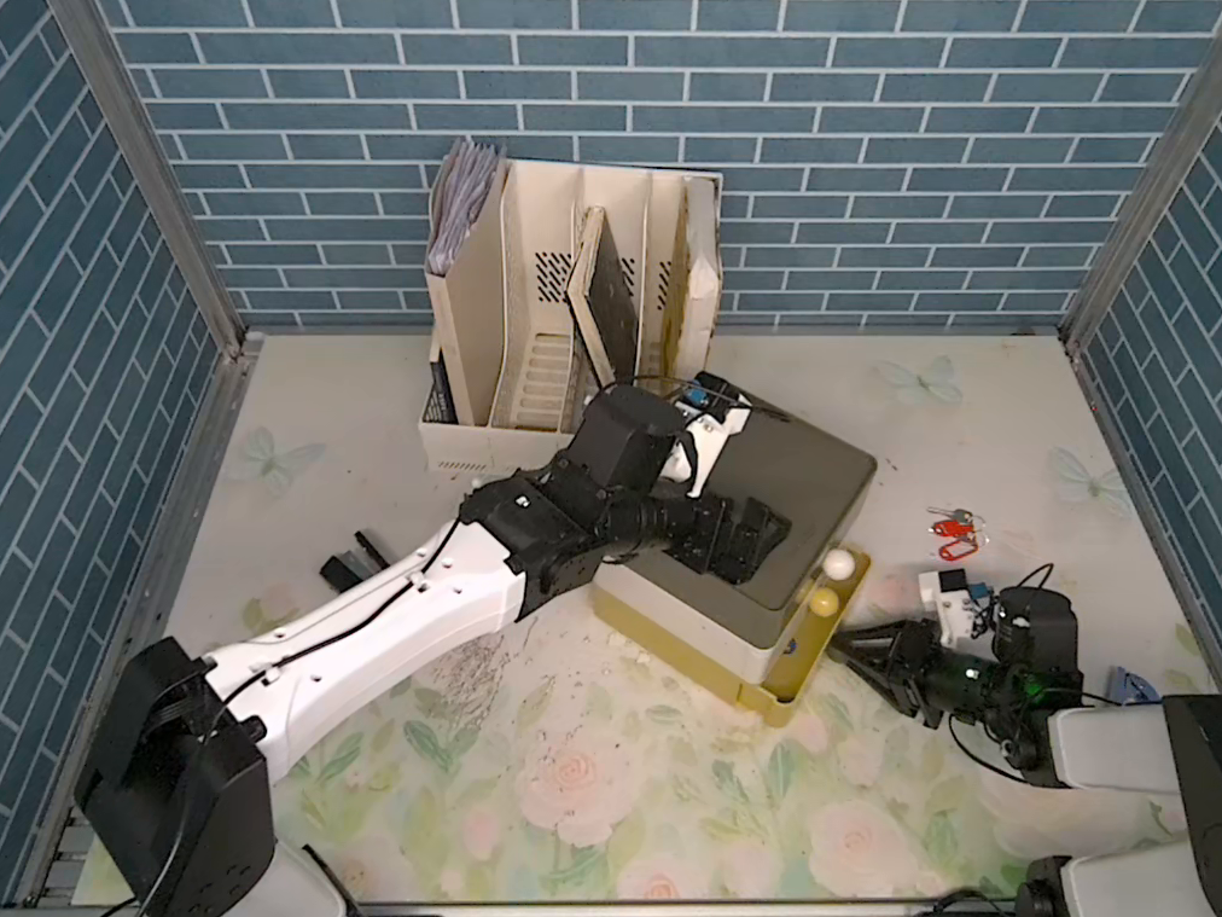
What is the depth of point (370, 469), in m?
1.091
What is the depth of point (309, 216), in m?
1.121
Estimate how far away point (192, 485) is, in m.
1.117
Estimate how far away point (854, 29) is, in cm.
93.7
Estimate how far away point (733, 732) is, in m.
0.885
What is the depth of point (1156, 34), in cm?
95.0
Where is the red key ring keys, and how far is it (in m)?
(959, 524), 1.049 m
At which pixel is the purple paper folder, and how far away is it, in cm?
(466, 176), 96.5 cm
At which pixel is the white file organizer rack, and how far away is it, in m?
(569, 283), 0.993 m
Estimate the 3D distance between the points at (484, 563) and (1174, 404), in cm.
91.9
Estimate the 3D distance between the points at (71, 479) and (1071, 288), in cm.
125.4
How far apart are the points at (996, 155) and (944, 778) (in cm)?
70.3
